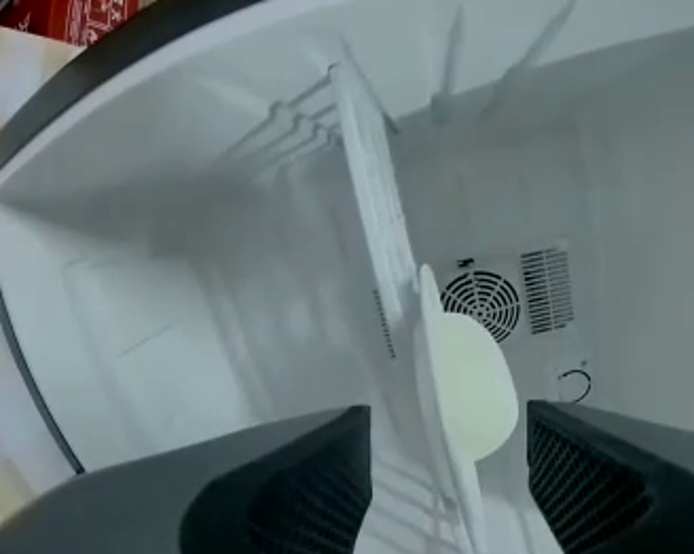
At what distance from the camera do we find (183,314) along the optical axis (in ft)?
0.968

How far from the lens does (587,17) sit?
0.072 meters

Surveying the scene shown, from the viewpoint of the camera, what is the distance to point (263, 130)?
173 mm

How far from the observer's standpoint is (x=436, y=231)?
0.897 ft

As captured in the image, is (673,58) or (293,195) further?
(293,195)

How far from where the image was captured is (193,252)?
314 millimetres

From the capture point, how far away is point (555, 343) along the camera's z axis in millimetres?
269

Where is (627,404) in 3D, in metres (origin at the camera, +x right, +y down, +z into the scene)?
(0.277, 0.144, 0.234)

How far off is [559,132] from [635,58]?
5.20 inches

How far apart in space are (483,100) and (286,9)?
139 mm

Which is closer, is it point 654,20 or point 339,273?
point 654,20

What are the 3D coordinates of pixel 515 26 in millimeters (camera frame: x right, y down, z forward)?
(54, -93, 85)

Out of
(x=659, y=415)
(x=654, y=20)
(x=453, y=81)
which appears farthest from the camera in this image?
(x=659, y=415)

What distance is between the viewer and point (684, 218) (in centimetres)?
12.7

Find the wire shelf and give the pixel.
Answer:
(362,206)

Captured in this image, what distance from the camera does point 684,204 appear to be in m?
0.124

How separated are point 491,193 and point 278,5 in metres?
0.227
